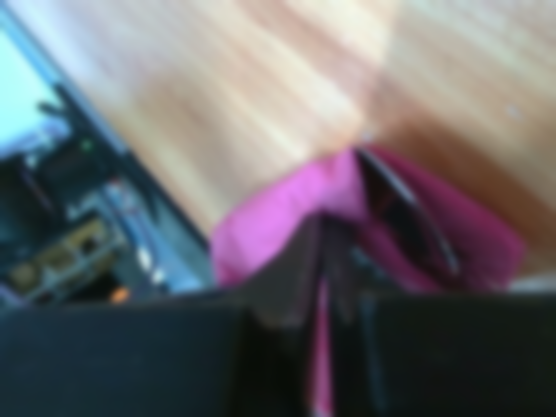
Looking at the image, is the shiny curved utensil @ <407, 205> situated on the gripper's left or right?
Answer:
right
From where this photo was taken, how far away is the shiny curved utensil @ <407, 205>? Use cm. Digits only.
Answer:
11.6
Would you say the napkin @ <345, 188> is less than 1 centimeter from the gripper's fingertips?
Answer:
no
